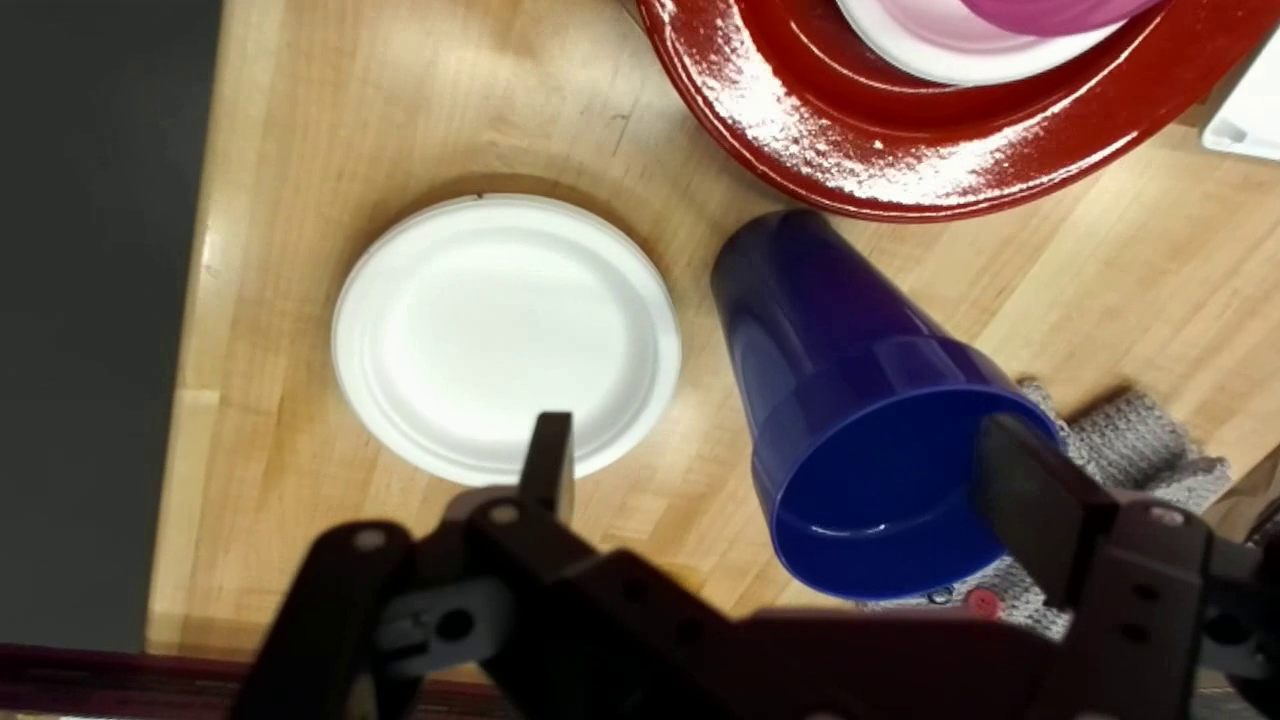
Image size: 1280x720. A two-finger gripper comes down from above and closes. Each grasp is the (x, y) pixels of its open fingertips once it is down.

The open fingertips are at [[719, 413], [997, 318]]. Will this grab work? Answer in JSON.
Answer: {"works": true}

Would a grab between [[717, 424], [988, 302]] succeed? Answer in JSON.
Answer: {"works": true}

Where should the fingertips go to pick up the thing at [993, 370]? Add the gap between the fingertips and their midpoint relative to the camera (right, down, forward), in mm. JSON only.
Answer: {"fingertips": [[748, 532], [986, 484]], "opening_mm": 87, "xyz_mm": [81, 54, 264]}

